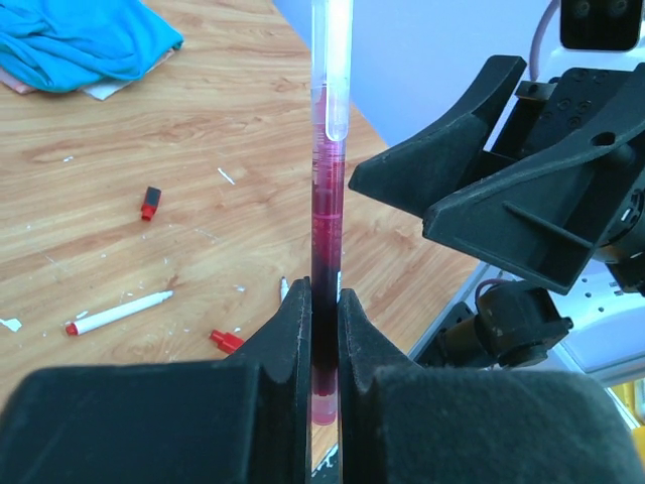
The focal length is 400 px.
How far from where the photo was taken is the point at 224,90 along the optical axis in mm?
540

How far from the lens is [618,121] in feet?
0.498

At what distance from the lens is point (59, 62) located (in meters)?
0.368

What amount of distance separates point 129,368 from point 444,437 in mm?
28

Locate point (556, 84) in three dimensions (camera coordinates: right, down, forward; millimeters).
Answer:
(118, -84, 202)

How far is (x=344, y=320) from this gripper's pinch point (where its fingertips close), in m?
0.041

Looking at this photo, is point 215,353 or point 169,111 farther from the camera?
point 169,111

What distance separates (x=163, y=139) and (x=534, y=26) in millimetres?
571

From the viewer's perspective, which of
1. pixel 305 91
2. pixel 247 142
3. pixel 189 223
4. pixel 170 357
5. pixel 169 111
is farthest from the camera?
pixel 305 91

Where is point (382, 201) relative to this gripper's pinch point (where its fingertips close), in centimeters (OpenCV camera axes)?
(2.8, -4.1, 5.0)

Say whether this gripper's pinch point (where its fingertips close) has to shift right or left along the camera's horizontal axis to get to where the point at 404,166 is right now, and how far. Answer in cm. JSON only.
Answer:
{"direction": "right", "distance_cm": 3.9}

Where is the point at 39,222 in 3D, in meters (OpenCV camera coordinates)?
(-0.231, -0.019, 0.311)

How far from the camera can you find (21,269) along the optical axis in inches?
11.29

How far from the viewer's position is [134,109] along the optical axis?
0.429 m

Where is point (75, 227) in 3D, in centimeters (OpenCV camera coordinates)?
(-21.2, -1.5, 32.5)

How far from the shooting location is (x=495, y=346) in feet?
1.405

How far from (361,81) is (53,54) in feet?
1.771

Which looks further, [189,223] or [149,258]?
[189,223]

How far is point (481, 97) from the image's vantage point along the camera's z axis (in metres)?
0.207

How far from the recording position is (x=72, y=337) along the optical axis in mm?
283

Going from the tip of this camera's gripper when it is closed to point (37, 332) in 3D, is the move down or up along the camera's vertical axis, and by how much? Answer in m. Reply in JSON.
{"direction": "down", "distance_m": 0.042}

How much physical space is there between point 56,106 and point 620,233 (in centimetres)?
47.1

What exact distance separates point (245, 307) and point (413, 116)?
532 mm

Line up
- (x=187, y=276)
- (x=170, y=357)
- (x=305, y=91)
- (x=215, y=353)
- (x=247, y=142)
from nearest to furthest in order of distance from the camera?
(x=170, y=357)
(x=215, y=353)
(x=187, y=276)
(x=247, y=142)
(x=305, y=91)

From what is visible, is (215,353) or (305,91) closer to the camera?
(215,353)

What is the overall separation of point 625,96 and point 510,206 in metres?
0.068

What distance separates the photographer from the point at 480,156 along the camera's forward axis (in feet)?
0.714
